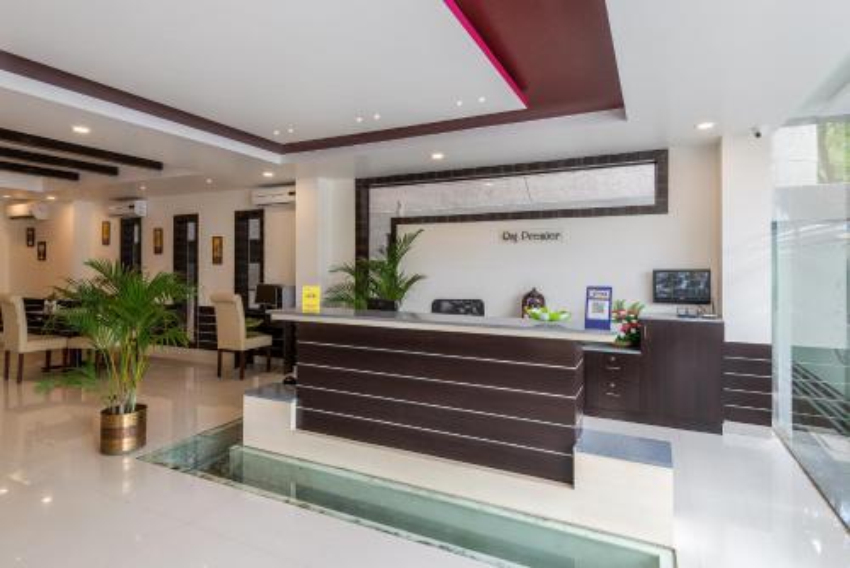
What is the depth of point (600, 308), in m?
3.01
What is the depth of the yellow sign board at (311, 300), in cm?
409.4
